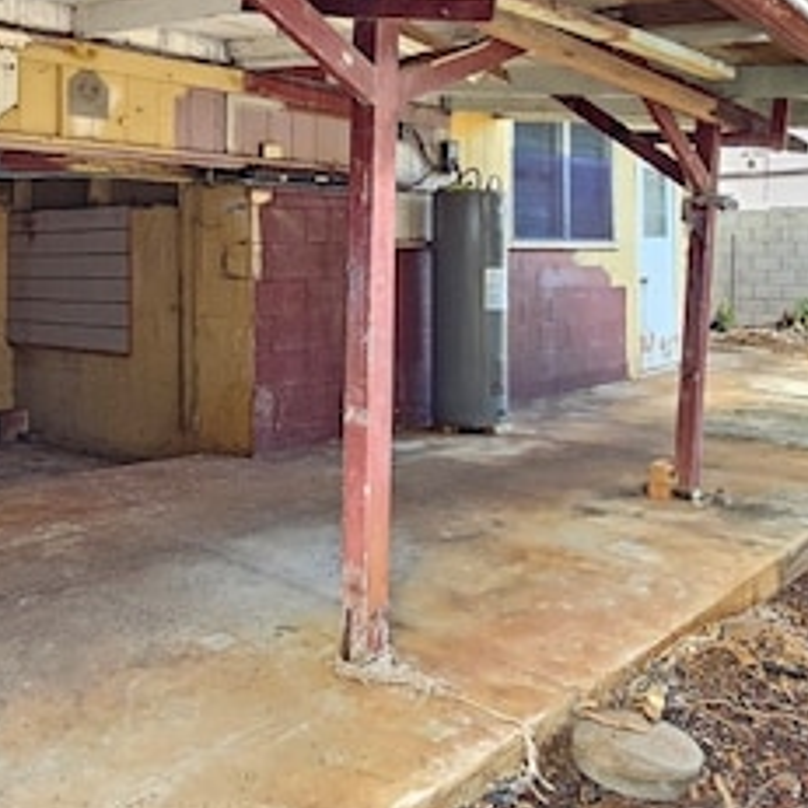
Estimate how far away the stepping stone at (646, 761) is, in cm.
276.6
